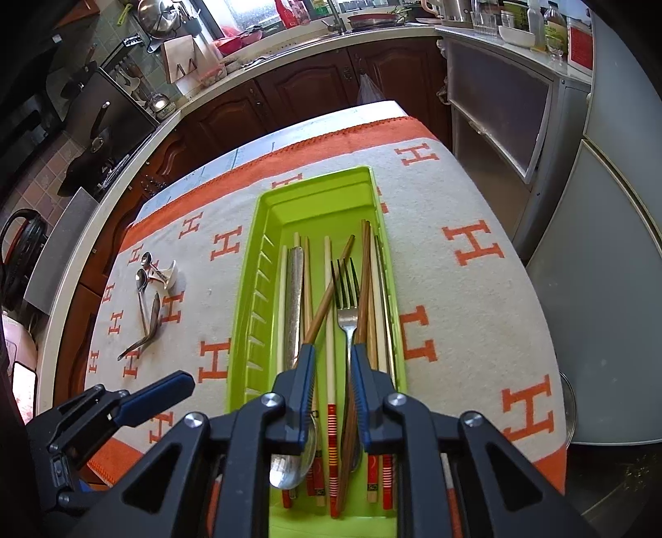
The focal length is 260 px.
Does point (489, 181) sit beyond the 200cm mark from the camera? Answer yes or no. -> No.
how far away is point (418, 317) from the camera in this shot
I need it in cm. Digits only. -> 18.4
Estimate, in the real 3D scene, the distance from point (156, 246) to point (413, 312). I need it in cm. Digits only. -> 42.3
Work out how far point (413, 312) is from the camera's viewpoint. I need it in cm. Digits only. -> 18.7
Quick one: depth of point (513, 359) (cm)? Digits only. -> 14.5
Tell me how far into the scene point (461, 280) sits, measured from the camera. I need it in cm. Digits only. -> 18.7
